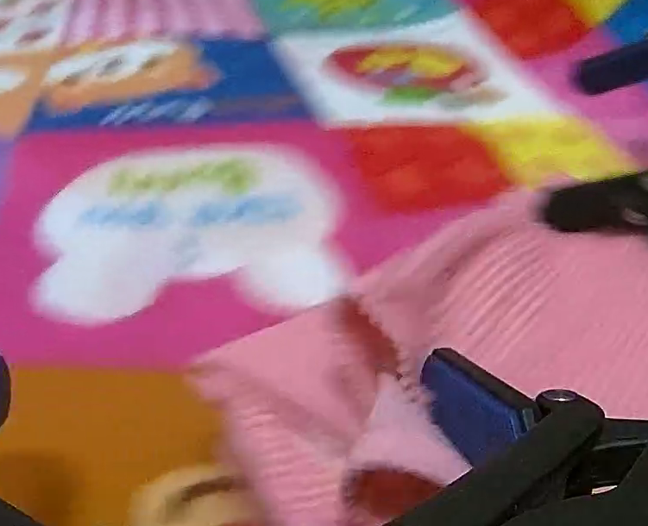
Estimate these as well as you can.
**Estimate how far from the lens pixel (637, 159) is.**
~409 millimeters

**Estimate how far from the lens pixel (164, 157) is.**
~351 millimeters

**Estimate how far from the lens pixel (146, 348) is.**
~231 millimeters

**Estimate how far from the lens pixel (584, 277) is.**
~191 millimeters

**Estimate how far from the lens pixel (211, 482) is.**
~187 millimeters

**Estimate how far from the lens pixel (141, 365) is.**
~224 millimeters

